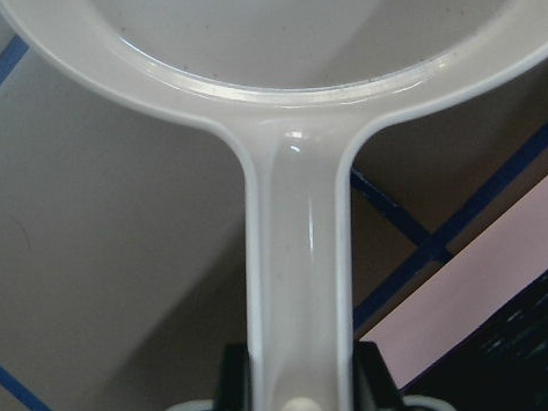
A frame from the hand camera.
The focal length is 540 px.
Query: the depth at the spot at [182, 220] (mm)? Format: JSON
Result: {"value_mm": 300}
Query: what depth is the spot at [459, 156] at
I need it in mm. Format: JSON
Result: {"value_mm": 279}
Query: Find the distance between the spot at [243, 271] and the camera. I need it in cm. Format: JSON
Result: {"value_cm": 30.3}
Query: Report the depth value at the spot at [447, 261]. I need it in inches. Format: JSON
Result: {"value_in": 11.4}
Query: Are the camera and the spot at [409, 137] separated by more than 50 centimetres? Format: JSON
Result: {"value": false}
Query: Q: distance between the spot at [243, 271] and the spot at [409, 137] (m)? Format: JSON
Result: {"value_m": 0.115}
